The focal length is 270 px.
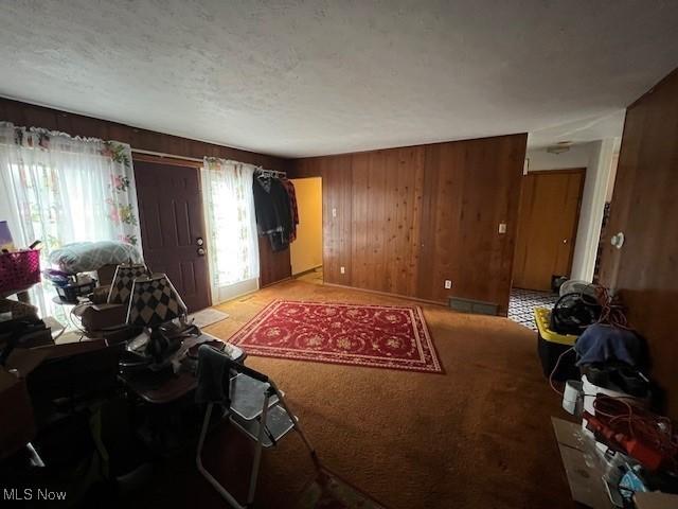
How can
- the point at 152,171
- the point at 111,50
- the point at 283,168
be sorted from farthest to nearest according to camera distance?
the point at 283,168, the point at 152,171, the point at 111,50

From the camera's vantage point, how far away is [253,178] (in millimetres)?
4195

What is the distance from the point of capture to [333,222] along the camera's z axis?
4609 millimetres

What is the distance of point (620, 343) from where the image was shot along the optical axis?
1682 mm

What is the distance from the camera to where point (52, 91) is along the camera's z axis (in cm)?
191

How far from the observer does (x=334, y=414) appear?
1.87 meters

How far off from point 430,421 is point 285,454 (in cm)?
95

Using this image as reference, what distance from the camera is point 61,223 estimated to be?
2.33 m

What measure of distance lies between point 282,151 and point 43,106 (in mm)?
2514

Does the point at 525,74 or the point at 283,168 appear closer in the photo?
the point at 525,74

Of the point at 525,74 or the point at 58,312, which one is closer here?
the point at 525,74

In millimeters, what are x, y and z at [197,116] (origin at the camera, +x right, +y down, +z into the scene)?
(-1280, -1251, 2449)

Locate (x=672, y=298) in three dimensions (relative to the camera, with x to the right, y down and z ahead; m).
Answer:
(1.76, 0.23, 1.43)

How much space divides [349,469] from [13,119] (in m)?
3.41

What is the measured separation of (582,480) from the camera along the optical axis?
55.2 inches

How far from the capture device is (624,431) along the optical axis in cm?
129

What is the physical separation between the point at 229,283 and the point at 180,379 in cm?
267

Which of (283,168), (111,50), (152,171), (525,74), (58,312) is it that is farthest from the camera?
(283,168)

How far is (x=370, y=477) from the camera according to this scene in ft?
4.68

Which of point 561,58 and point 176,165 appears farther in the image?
point 176,165

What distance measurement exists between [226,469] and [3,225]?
210 cm

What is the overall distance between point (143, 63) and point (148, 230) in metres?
2.02

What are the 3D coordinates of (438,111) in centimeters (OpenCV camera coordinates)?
(86, -124, 236)
